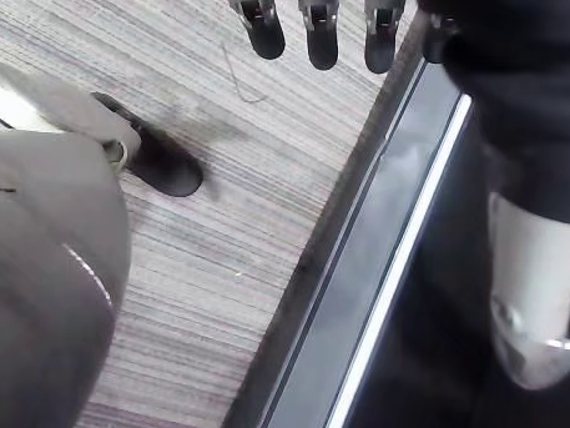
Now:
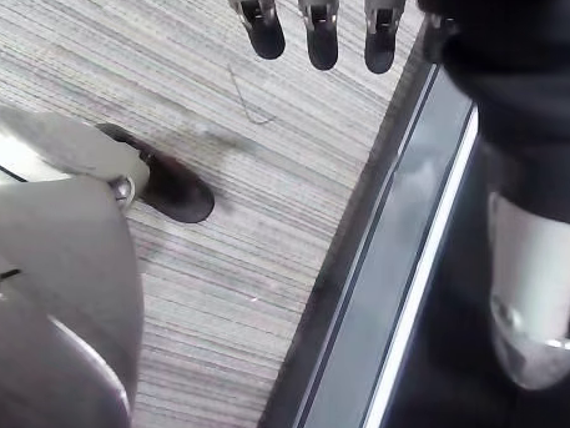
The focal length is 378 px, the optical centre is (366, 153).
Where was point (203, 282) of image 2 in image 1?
[189, 255]
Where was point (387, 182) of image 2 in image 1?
[373, 166]
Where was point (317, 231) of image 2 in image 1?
[303, 211]
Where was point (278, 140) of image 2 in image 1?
[269, 119]
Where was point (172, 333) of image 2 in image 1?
[156, 303]
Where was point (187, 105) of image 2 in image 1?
[179, 80]
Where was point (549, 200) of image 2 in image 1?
on the gripper
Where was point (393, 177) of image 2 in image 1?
[379, 162]
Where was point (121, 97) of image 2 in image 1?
[113, 69]
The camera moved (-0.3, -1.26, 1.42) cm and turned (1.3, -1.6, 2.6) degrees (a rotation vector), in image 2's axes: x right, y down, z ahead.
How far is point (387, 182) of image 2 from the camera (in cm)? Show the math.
Match in image 1: (373, 166)
Lens distortion: small
Corrected for the turn = (373, 166) rotated by (-1.3, 1.6, -2.6) degrees = (384, 174)
Disparity in y = 174 - 182 = -8 px, too small to triangulate
Estimated depth ≈ 54.3 cm
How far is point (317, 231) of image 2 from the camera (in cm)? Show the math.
Match in image 1: (303, 211)
Lens distortion: small
Corrected for the turn = (303, 211) rotated by (-1.3, 1.6, -2.6) degrees = (316, 222)
Disparity in y = 222 - 231 = -9 px, too small to triangulate
Estimated depth ≈ 62.5 cm
